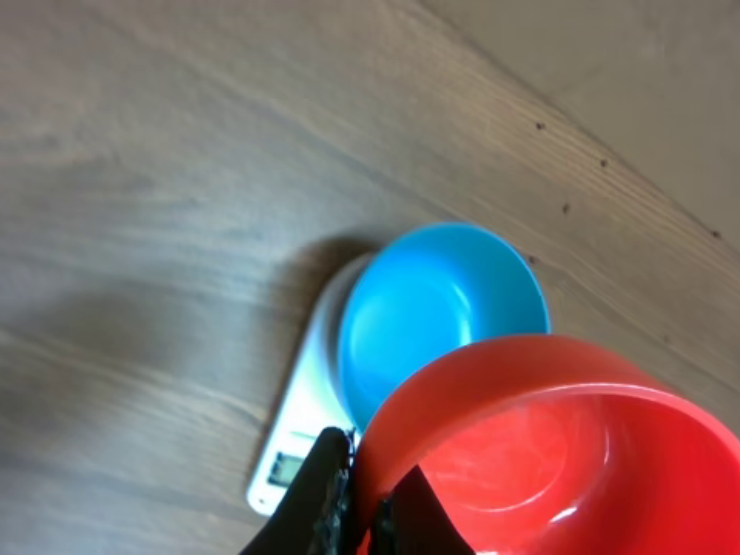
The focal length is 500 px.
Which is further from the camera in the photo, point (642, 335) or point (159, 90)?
point (642, 335)

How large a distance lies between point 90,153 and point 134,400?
166mm

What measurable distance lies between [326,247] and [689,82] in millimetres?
343

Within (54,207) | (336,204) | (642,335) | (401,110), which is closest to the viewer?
(54,207)

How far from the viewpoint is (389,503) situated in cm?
6.7

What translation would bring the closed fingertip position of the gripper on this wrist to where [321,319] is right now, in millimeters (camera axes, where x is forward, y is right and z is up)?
(275, -35, 3)

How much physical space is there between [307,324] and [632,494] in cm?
30.4

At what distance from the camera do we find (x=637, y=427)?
97 millimetres

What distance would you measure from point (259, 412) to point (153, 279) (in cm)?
12.2

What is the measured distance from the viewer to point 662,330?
0.585 meters

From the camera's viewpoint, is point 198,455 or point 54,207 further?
point 198,455

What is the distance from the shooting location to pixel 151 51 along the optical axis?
34.5 cm

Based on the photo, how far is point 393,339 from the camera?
37.9 cm

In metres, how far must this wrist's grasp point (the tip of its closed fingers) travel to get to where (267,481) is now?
0.293

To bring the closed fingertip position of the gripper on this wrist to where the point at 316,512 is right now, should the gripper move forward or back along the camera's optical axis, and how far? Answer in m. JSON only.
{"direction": "back", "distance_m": 0.032}

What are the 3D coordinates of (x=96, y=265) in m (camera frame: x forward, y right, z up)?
(0.326, -0.179, 0.008)

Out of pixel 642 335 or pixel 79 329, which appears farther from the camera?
pixel 642 335

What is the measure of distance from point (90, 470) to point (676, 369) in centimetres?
61.5

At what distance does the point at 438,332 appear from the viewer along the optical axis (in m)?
0.395

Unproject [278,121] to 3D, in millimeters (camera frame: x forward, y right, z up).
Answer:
(384, -70, 120)

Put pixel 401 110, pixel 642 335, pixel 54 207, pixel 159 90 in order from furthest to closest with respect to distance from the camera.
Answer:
pixel 642 335 → pixel 401 110 → pixel 159 90 → pixel 54 207

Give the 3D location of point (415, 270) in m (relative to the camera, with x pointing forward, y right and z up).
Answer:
(0.379, 0.034, 0.005)

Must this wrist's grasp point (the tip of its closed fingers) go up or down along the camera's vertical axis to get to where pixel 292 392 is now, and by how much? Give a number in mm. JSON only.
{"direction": "down", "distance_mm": 49}

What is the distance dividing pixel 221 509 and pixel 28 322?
18.0 centimetres

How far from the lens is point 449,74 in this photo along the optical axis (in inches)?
18.04

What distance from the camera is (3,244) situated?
0.304 meters

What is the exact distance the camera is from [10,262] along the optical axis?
305mm
